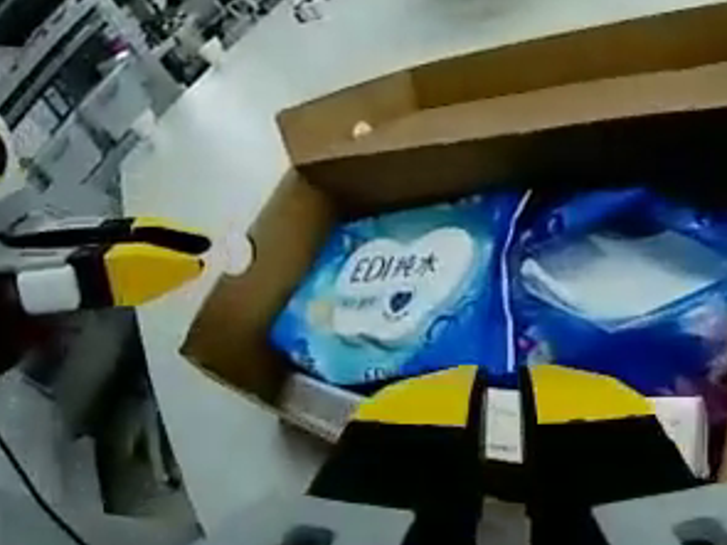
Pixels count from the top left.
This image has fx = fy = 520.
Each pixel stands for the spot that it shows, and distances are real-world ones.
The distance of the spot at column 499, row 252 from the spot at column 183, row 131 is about 105.5 centimeters.
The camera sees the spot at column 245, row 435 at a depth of 37.3 centimeters.
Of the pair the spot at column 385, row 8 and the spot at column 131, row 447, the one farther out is the spot at column 131, row 447.
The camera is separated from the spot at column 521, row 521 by 21.3 centimeters.
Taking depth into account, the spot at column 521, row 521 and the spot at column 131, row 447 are 176.2 centimeters apart.
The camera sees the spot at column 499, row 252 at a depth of 23.9 centimeters.
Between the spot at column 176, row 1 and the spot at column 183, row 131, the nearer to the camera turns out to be the spot at column 183, row 131.
